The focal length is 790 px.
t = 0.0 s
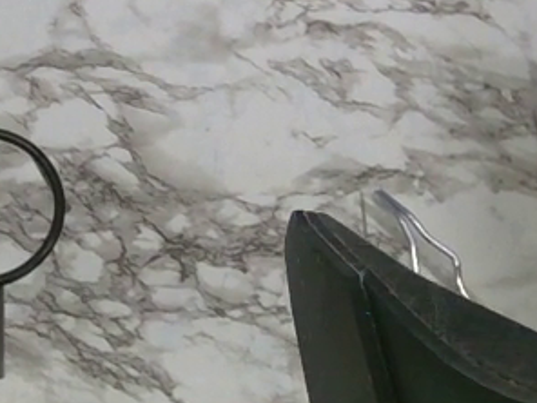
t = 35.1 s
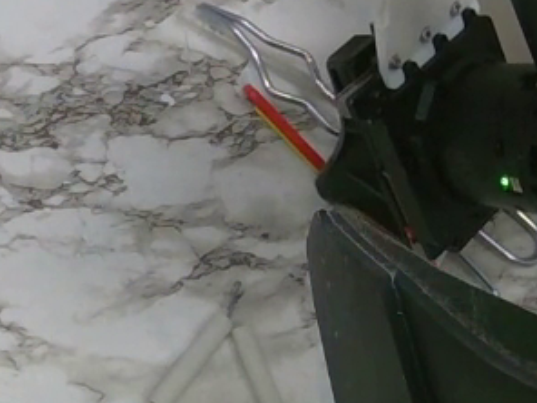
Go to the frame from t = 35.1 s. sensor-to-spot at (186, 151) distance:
42.0 cm
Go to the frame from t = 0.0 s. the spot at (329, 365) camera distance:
12.8 cm
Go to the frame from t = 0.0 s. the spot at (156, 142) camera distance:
53.8 cm
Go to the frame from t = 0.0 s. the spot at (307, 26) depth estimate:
61.2 cm
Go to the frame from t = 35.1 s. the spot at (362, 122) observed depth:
31.4 cm
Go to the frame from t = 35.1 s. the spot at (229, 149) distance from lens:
42.9 cm
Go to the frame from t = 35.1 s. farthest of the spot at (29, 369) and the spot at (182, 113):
the spot at (182, 113)
